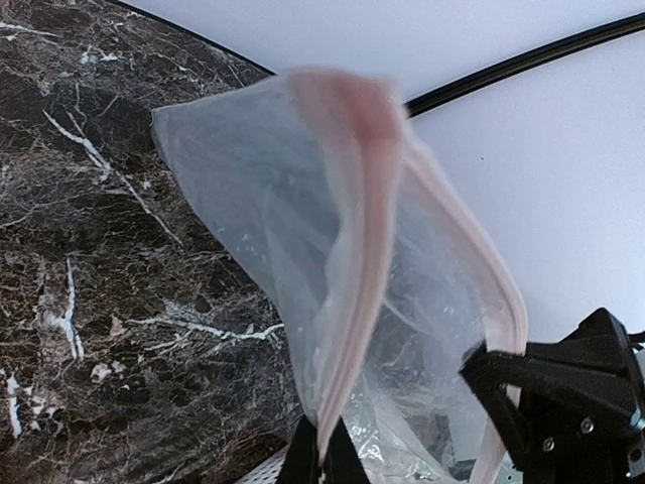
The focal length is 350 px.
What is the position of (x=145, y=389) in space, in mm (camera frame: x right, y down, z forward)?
(-126, 110, 222)

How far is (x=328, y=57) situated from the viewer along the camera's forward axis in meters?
0.537

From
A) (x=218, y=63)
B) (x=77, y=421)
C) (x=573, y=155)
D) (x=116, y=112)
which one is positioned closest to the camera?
(x=77, y=421)

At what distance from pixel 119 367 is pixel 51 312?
2.49 inches

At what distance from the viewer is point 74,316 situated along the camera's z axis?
0.643 feet

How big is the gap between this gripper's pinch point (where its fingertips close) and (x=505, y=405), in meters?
0.079

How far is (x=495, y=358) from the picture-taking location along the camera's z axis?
10.9 cm

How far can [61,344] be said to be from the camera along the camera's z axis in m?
0.182

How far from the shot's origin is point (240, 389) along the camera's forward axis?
295 mm

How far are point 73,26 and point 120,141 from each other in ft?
0.457

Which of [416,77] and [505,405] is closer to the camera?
[505,405]

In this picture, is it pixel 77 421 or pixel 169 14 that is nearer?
pixel 77 421

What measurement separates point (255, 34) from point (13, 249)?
1.407ft

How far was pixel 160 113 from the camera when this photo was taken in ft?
1.003

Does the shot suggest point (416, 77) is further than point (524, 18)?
Yes

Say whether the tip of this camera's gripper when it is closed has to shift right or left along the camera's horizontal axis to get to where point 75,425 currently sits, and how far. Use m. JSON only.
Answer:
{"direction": "left", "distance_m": 0.161}

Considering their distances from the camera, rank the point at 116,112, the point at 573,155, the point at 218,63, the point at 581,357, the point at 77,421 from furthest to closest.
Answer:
the point at 573,155 → the point at 218,63 → the point at 116,112 → the point at 77,421 → the point at 581,357

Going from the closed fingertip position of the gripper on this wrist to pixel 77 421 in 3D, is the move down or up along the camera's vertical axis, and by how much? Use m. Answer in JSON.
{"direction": "down", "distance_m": 0.065}

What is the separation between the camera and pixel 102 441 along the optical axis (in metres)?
0.180

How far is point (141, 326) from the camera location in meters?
0.238

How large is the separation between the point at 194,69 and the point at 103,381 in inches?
13.56

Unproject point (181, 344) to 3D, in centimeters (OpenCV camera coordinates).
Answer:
(-10.8, 8.3, 26.2)

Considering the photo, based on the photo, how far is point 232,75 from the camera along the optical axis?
0.418 meters

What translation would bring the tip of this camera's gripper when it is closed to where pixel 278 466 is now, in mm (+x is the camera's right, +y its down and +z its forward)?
(-35, 155, 185)

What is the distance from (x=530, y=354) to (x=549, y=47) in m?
0.780

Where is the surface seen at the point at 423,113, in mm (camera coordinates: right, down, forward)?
(261, -308, 755)

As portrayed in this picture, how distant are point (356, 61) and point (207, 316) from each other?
0.505m
